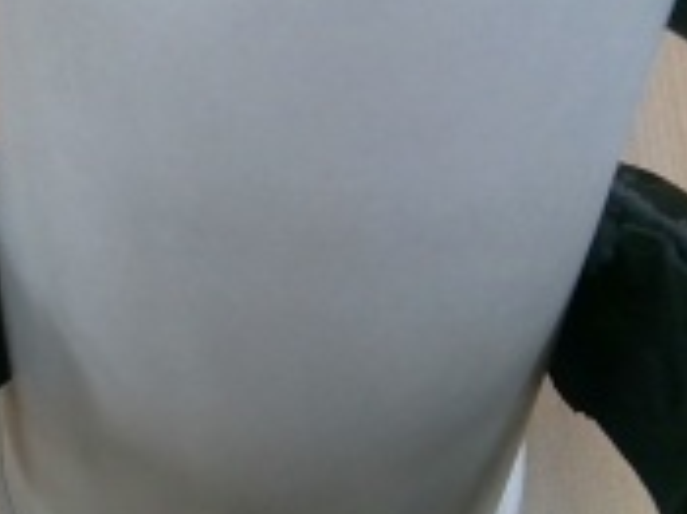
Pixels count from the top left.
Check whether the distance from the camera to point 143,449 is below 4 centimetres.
no
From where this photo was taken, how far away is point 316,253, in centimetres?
Somewhere near 6 centimetres.
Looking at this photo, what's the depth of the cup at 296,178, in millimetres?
Around 59 millimetres.
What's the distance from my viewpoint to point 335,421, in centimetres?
Somewhere near 7 centimetres.
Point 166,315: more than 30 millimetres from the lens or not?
yes
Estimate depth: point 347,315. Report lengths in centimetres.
The camera is 7 centimetres from point 347,315.
